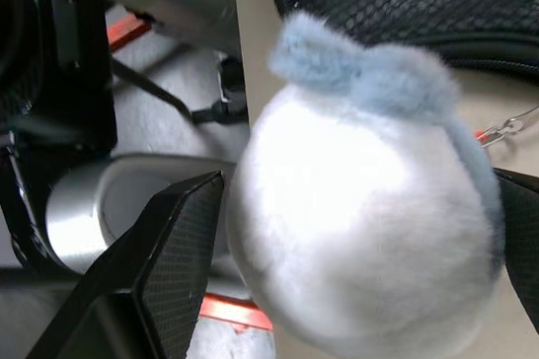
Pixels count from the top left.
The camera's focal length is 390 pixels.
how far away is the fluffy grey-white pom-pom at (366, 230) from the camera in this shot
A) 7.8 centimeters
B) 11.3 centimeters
A
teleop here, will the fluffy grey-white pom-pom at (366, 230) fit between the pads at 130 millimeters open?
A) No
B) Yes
B
